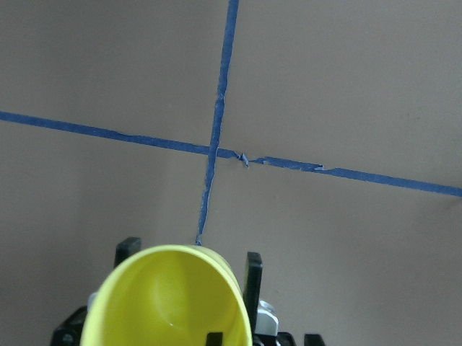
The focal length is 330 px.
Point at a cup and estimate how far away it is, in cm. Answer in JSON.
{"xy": [169, 303], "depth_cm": 20.3}
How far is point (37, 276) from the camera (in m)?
0.423
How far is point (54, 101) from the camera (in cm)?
36.6
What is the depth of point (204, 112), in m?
0.365
